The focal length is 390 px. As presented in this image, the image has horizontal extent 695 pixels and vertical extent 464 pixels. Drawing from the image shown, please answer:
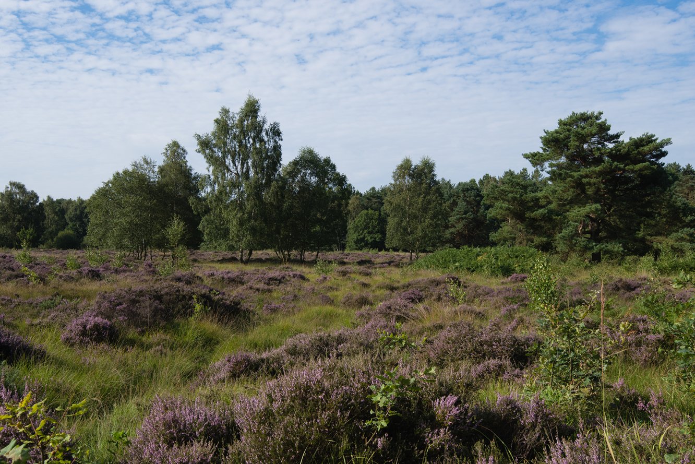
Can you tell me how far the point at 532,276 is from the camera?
5.71 meters

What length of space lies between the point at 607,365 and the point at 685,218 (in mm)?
29705

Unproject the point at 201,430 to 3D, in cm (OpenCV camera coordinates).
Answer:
(-93, 127, 248)

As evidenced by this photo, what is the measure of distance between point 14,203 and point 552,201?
242 feet

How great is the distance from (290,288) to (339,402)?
11291 millimetres

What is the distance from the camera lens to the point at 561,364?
312cm

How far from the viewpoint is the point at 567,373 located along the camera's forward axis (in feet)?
10.2

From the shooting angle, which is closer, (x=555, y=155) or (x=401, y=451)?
(x=401, y=451)

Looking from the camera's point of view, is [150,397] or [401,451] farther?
[150,397]

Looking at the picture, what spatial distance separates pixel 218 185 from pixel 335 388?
98.1ft

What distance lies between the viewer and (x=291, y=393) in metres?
2.62

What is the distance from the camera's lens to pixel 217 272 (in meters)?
17.9

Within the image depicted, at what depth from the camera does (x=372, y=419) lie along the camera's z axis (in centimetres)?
240

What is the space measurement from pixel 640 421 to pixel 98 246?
1549 inches

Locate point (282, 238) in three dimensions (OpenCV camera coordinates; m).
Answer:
(-5.43, 0.52, 32.47)

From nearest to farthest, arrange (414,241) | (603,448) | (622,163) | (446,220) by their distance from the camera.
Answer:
(603,448), (622,163), (414,241), (446,220)

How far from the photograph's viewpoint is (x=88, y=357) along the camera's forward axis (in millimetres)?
5066

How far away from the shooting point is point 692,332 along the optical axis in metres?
2.85

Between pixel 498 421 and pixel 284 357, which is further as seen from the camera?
pixel 284 357

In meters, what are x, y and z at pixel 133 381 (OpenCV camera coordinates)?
(-2.54, 1.77, 4.62)

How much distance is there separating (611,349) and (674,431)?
2.63m

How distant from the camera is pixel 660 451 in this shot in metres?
2.18

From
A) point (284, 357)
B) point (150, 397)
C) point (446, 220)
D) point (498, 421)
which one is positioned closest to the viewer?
point (498, 421)
